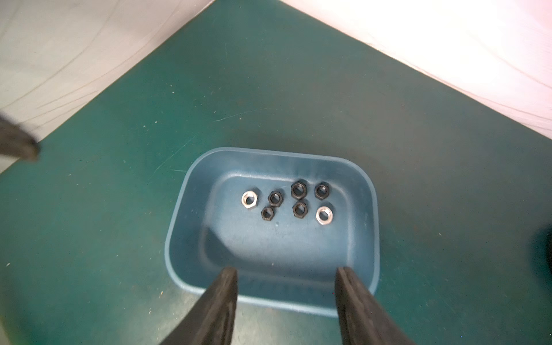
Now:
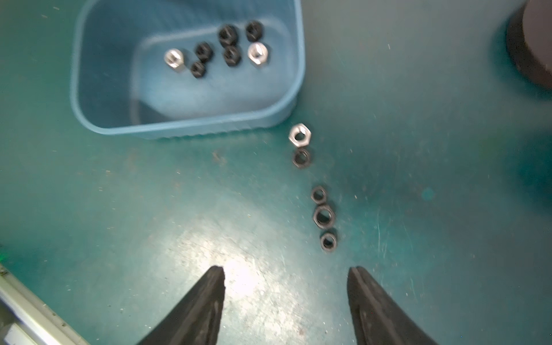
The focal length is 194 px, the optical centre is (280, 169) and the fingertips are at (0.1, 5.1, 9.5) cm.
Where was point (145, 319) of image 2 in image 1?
out of view
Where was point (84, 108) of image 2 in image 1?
[171, 250]
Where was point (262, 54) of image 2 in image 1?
[328, 217]
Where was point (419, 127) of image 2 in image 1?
[469, 329]
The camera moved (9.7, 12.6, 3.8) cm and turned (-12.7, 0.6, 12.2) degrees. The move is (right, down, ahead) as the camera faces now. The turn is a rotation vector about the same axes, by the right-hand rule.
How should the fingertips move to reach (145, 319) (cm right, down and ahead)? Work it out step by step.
Same point in image 1: out of view, so can't triangulate
Estimated depth ≈ 23.0 cm
Right of the camera ≈ -16.1 cm
Down from the camera ≈ 16.7 cm
Offset = (right, down, depth) − fingertips = (-16.1, 16.7, 23.0) − (0.1, 5.1, 9.5) = (-16.2, 11.6, 13.5) cm
Between the fingers? no
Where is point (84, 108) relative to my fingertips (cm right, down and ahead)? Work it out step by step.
Same point in image 1: (171, 250)
Lens distortion: small, but non-square pixels can throw off triangulation
Estimated depth ≈ 20.5 cm
Right of the camera ≈ -20.8 cm
Down from the camera ≈ -6.0 cm
Offset = (right, down, depth) − fingertips = (-20.8, -6.0, 20.5) − (0.1, 5.1, 9.5) = (-20.9, -11.1, 11.0) cm
Between the fingers? no
